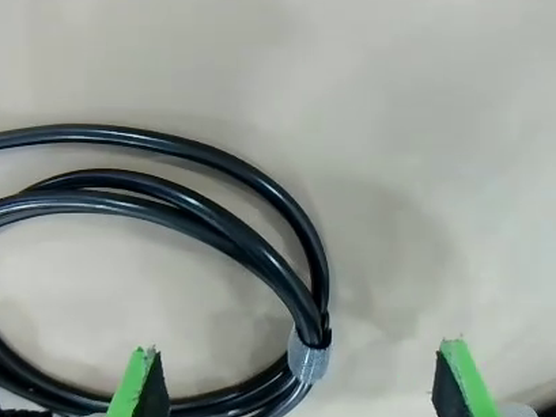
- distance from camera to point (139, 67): 14 cm
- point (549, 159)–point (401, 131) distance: 5 cm
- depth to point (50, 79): 14 cm
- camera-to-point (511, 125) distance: 14 cm
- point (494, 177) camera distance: 14 cm
